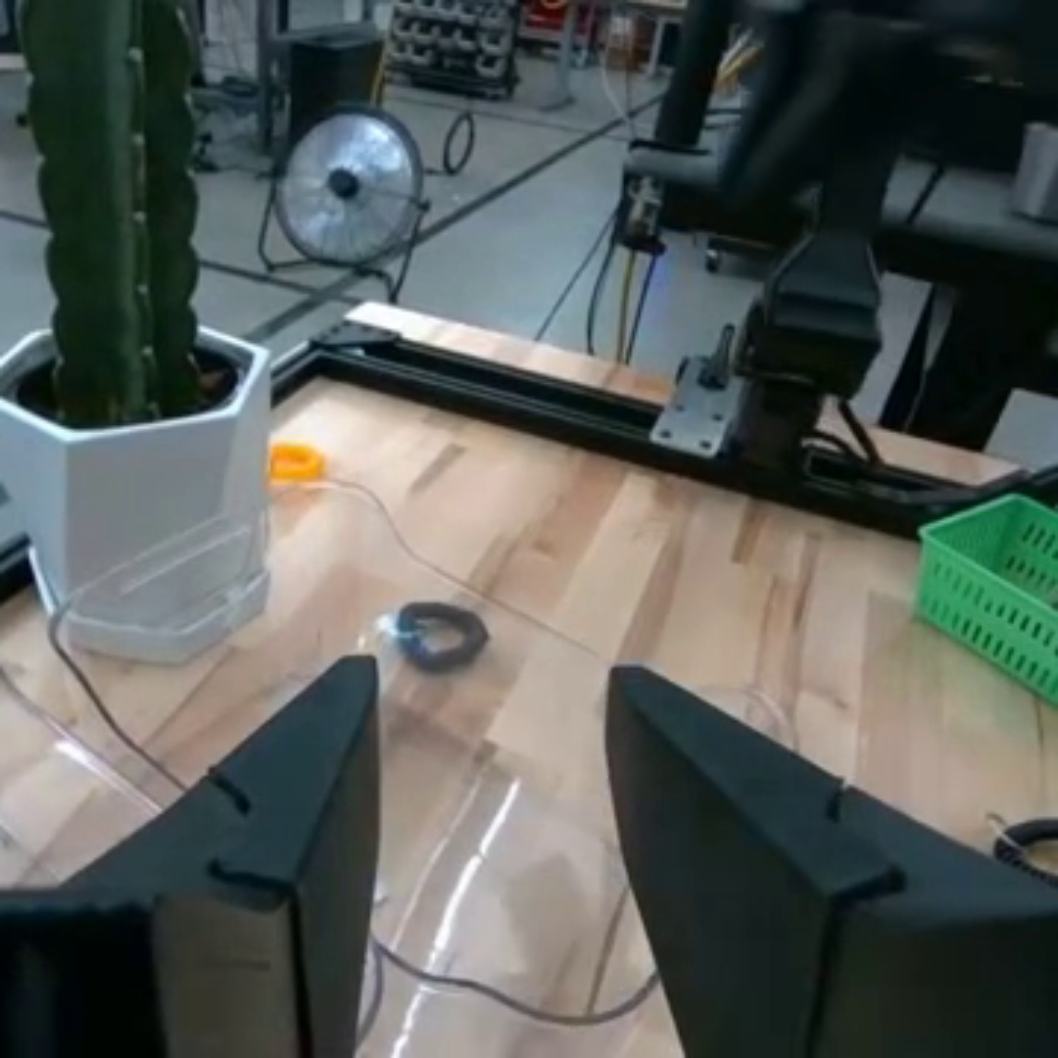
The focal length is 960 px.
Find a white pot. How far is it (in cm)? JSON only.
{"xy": [113, 489], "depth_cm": 43.1}
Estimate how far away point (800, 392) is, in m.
0.661
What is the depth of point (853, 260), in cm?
60.4
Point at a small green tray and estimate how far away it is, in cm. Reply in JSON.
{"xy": [1003, 586], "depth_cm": 53.2}
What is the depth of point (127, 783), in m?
0.431
